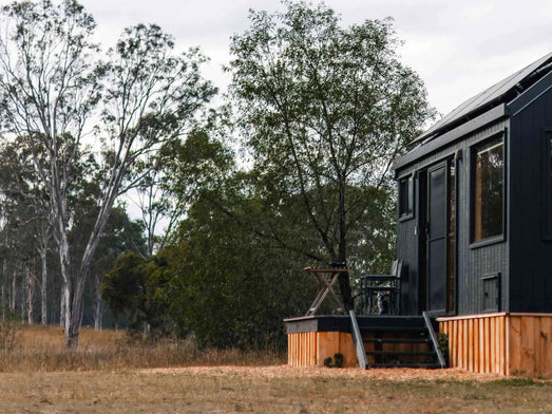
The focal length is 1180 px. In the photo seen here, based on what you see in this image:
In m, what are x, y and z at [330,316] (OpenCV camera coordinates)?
(0.72, 1.43, 15.47)

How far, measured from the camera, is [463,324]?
14349 millimetres

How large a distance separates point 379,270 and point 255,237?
295cm

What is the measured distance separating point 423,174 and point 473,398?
7.21 m

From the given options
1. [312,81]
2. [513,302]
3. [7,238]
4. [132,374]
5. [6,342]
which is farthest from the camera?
[7,238]

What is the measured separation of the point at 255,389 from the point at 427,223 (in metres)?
6.07

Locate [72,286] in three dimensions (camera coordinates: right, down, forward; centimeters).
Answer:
(-581, 227, 3458)

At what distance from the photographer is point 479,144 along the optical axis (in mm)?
13991

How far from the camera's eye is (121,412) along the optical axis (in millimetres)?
8840

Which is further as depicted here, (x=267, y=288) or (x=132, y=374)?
(x=267, y=288)

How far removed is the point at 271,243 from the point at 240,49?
3.95m

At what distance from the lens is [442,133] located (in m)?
16.9

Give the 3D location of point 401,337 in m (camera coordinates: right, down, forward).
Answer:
(1.68, 1.75, 15.77)

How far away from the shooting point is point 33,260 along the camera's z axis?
52.5 meters

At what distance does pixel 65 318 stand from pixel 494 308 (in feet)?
74.3

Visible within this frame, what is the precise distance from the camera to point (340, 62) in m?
21.2

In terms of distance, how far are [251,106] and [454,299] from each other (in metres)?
7.58

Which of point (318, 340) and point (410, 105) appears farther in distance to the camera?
point (410, 105)

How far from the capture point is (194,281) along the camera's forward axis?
911 inches

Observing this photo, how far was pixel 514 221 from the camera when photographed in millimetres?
12603

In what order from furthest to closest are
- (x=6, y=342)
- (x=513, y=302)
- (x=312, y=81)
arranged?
(x=6, y=342)
(x=312, y=81)
(x=513, y=302)

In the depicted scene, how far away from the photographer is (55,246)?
4922cm

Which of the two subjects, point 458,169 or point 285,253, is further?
point 285,253
